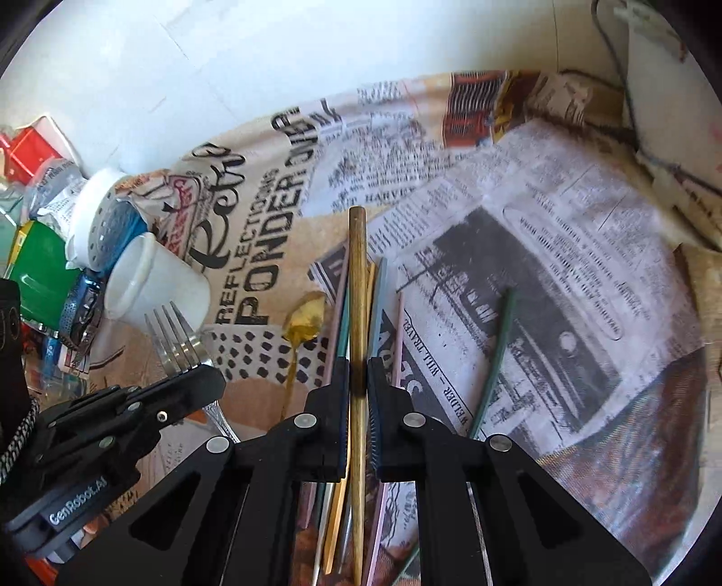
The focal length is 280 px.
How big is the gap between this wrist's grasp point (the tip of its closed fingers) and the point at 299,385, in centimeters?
7.9

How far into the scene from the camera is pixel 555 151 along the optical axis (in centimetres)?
19.4

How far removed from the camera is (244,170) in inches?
14.18

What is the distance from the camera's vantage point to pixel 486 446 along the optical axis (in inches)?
2.52

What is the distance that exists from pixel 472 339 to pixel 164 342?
177 mm

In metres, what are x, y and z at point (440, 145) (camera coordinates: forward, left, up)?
(0.243, -0.089, 0.155)

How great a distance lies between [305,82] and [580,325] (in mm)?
374

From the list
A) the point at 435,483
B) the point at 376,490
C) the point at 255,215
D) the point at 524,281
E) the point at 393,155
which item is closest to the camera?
the point at 435,483

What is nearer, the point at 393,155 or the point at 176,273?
the point at 176,273

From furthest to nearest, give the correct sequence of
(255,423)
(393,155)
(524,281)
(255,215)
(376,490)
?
(255,215), (393,155), (255,423), (524,281), (376,490)

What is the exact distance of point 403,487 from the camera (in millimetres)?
139

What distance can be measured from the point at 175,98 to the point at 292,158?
21.6cm

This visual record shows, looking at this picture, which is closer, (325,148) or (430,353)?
(430,353)

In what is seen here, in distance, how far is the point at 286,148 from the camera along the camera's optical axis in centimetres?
33.9

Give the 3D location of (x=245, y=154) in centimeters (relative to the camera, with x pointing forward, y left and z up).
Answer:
(35.6, 16.1, 21.4)

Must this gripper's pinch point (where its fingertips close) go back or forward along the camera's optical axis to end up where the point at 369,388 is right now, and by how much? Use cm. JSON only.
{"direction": "back", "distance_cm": 2.9}

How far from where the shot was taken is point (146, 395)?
3.76 inches

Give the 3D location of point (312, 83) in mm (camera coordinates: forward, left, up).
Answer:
(265, 50, 264)

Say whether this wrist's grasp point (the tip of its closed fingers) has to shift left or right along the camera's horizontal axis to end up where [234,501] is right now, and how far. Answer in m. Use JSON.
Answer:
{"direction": "left", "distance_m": 0.034}

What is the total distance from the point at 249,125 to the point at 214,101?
76mm

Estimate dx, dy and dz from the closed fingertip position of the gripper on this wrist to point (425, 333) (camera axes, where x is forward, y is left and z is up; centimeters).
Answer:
(4.5, -4.5, 1.4)

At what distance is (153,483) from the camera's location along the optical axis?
0.650ft

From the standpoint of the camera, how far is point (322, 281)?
0.732 ft

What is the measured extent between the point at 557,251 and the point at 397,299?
127mm

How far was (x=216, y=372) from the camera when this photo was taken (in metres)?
0.123

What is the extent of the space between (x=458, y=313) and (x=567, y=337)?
7.8cm
